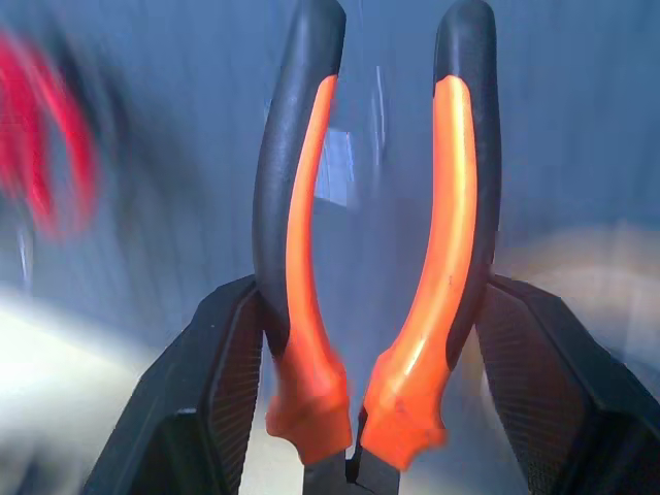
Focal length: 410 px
Can you see the orange-and-black pliers?
Yes

Depth estimate for the point at (337, 464), please. Tell me briefly.
Estimated at 0.083 metres.

How far off is the point at (482, 235) from whoever took this picture? Tell me briefly.
The camera is 0.077 metres from the point at (482, 235).

